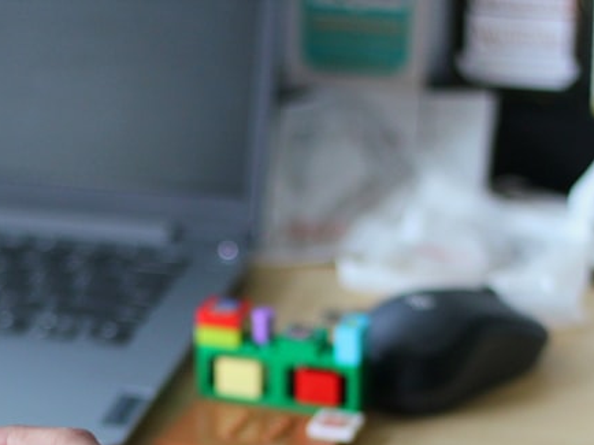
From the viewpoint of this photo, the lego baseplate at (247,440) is 1072 mm away.
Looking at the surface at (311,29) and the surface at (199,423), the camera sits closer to the surface at (199,423).
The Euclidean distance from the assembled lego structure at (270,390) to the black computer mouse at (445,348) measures 86 mm.
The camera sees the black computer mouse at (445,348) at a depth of 1099 mm.
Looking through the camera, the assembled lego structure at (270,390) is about 1104 mm away.
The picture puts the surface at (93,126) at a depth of 1259 mm.
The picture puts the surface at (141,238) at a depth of 1243 mm.
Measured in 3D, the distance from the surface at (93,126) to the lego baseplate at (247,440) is 268 mm.
